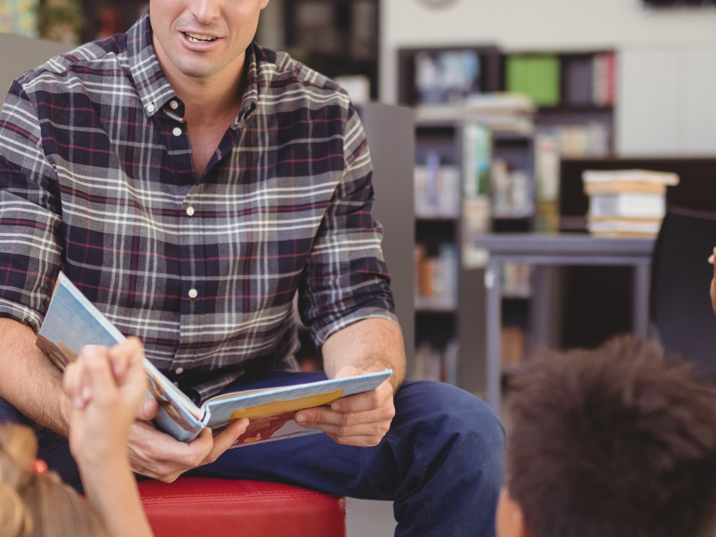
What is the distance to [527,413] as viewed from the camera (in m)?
0.98

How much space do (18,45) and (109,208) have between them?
1264 mm

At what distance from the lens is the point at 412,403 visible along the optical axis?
5.86 feet

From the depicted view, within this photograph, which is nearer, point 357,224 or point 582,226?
point 357,224

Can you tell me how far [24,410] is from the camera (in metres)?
1.64

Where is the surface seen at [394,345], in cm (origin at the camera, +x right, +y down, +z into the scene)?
(5, 11, 192)

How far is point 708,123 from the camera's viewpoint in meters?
8.60

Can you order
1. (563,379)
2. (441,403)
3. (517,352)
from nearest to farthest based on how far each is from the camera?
(563,379) → (441,403) → (517,352)

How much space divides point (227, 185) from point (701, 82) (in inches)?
281

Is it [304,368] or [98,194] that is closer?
[98,194]

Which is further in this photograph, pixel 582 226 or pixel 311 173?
pixel 582 226

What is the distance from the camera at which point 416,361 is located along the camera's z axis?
18.3 feet

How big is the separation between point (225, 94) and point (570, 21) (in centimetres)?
712

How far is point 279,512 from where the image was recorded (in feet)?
5.54

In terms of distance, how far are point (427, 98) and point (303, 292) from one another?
7.04 m

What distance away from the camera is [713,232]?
3312mm

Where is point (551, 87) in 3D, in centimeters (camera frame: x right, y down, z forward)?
(126, -118, 876)

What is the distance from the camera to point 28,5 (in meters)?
7.18

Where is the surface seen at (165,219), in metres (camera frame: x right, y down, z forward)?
(-0.28, -0.07, 1.91)

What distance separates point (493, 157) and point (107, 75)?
16.4ft

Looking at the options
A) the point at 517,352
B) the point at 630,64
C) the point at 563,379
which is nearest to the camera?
the point at 563,379

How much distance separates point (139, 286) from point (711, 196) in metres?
4.12

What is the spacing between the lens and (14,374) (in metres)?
1.65
